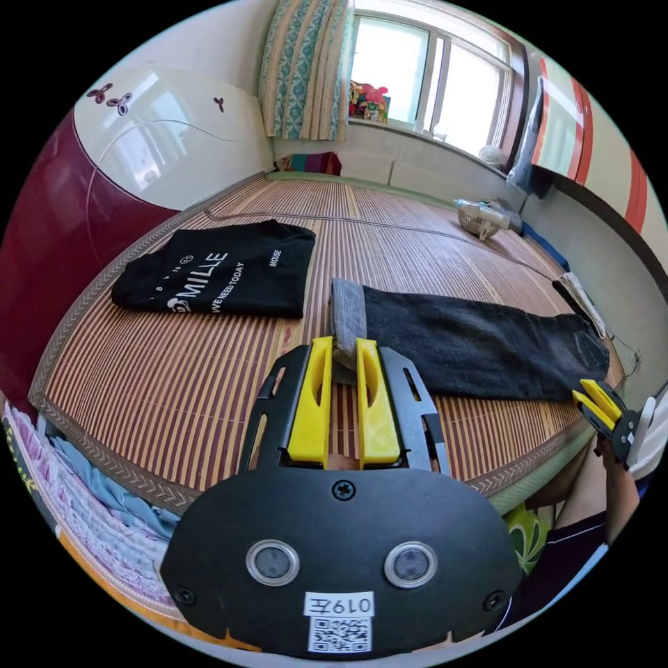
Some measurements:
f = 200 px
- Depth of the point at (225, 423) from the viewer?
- 24.9 centimetres
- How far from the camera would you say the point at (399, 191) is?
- 162.0 centimetres
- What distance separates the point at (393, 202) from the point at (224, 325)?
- 142.0 centimetres
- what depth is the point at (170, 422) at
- 22.4 centimetres
